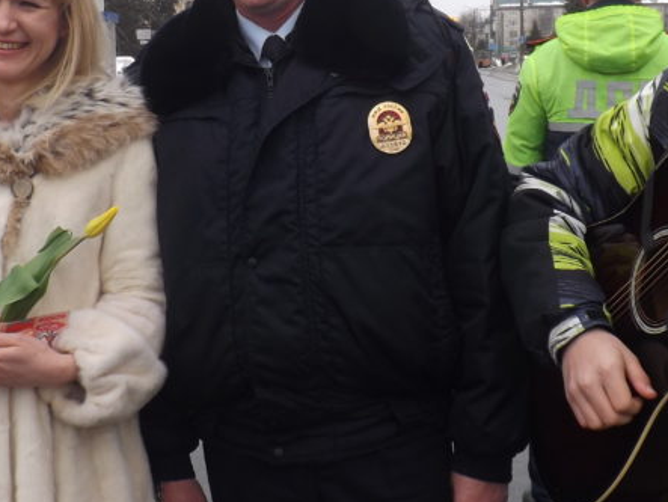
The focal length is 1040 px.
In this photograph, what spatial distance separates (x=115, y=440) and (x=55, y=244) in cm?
52

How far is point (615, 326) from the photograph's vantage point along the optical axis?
6.94 ft

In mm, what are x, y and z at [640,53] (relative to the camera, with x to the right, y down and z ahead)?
(1248, -811, 4298)

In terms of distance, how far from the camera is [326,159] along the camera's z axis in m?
2.21

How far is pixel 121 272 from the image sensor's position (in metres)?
2.26

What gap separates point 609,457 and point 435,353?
0.41 m

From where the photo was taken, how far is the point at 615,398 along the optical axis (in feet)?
6.22

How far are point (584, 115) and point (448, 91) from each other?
7.48 ft

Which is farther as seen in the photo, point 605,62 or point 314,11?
point 605,62

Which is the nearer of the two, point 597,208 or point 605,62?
point 597,208

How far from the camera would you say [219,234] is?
2.23 m

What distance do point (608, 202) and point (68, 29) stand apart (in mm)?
1260

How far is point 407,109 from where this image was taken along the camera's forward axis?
7.36 feet

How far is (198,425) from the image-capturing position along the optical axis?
2440mm

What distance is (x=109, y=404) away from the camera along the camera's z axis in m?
2.12

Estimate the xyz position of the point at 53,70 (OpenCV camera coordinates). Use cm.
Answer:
(-64, -42, 234)

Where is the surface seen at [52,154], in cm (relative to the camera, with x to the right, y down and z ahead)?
(-60, -20, 216)

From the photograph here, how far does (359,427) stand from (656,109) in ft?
2.95

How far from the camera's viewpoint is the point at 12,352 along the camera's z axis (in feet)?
6.57

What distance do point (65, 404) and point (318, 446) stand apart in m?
0.55
